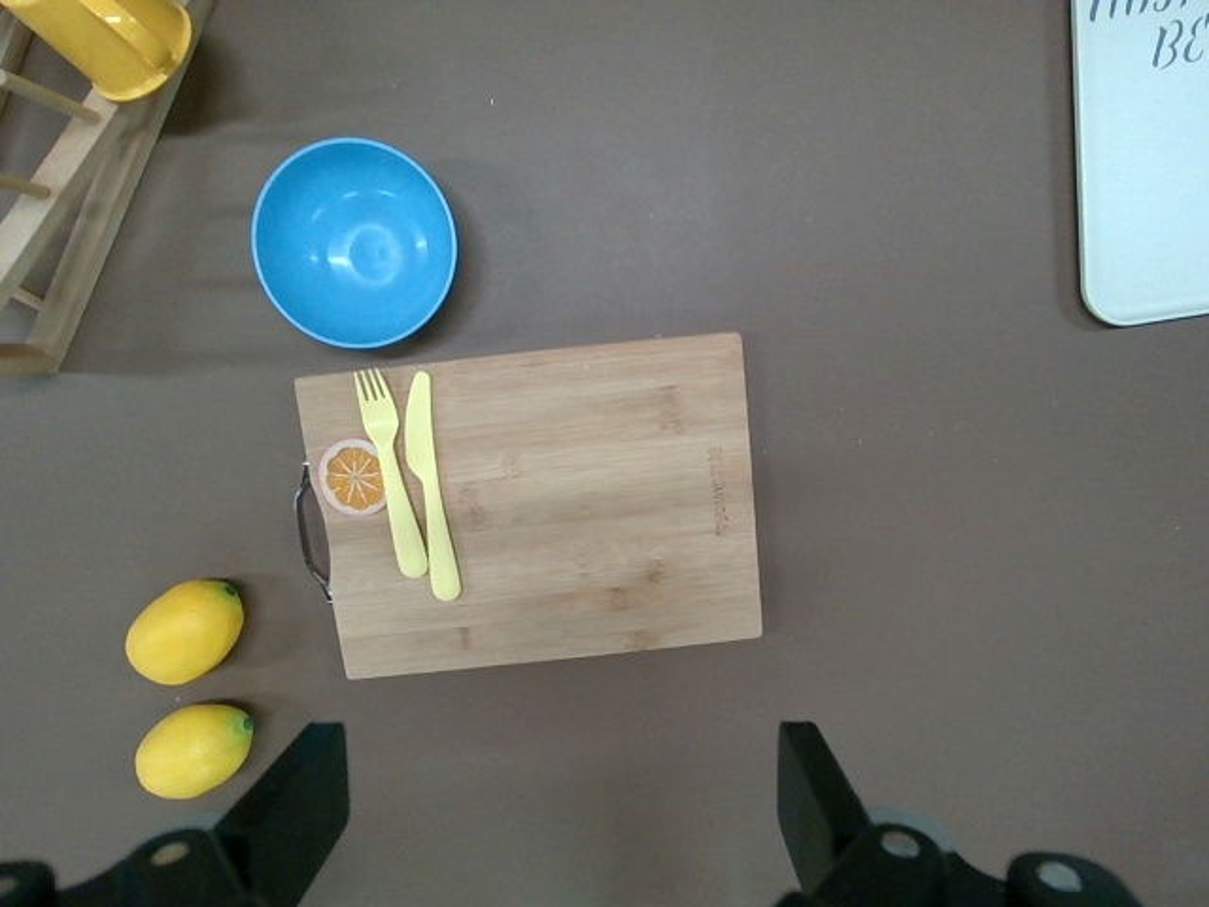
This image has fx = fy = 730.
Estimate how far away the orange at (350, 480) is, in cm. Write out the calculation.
Actual size ≈ 5.5 cm
Opposite edges: (342, 442), (357, 514)
Apparent size = √((357 − 342)² + (514 − 442)²) = 74 px
Depth = focal length × actual size / apparent size = 730 × 5.5 / 74 = 54.3 cm
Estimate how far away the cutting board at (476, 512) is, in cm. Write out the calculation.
Actual size ≈ 32.2 cm
Opposite edges: (326, 527), (751, 485)
Apparent size = √((751 − 326)² + (527 − 485)²) = 427 px
Depth = focal length × actual size / apparent size = 730 × 32.2 / 427 = 55.0 cm
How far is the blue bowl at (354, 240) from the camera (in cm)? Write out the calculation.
Actual size ≈ 13.5 cm
Opposite edges: (354, 138), (354, 346)
Apparent size = 346 − 138 = 208 px
Depth = focal length × actual size / apparent size = 730 × 13.5 / 208 = 47.4 cm
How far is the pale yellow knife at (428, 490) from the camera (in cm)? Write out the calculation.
Actual size ≈ 16.7 cm
Opposite edges: (412, 382), (445, 600)
Apparent size = √((445 − 412)² + (600 − 382)²) = 220 px
Depth = focal length × actual size / apparent size = 730 × 16.7 / 220 = 55.4 cm
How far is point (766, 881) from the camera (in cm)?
62.1
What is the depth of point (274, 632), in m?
0.575
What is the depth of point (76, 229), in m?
0.508
